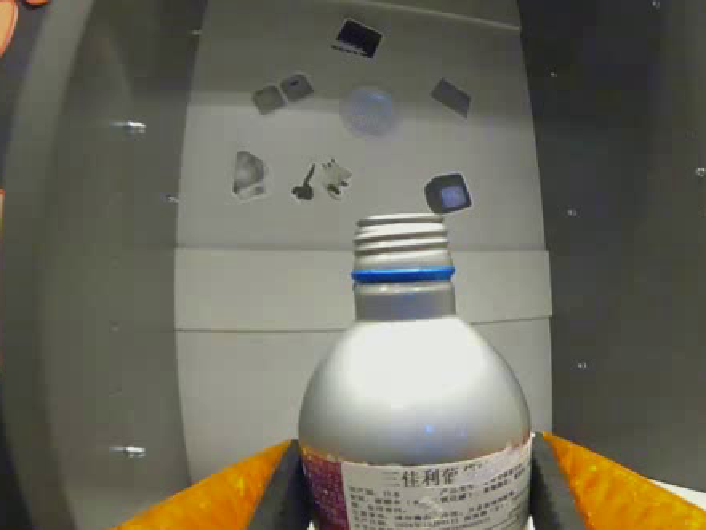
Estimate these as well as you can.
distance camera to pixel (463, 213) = 19 in
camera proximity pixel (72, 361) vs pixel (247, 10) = pixel (72, 361)
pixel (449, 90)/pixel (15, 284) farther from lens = pixel (449, 90)
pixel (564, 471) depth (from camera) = 5 in
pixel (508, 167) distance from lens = 20 in
